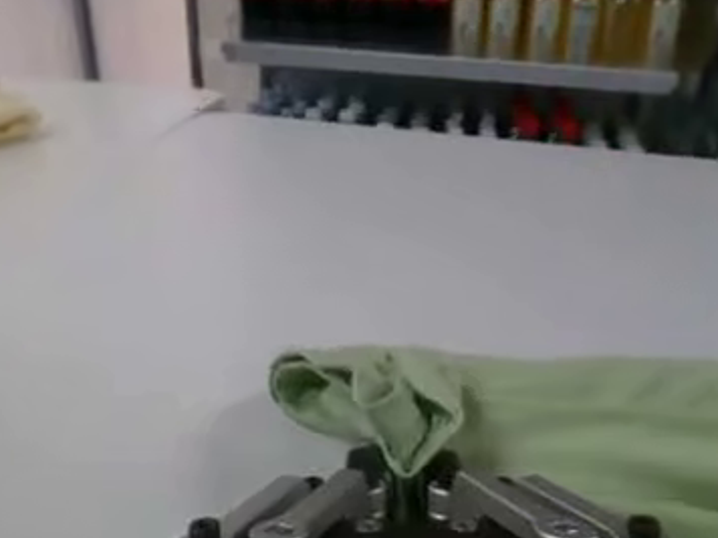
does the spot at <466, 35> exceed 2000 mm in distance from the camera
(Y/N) N.
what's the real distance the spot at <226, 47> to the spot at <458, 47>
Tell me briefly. 468 mm
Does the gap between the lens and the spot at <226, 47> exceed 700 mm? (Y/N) Y.
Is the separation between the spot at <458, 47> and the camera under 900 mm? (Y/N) N.
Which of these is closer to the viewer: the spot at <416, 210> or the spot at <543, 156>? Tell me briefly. The spot at <416, 210> is nearer.
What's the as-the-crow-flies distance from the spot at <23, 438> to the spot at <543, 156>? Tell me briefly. It's about 429 mm.
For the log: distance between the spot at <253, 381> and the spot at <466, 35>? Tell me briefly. Roughly 1176 mm.
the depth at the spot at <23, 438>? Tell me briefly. The camera is 233 mm from the spot at <23, 438>.
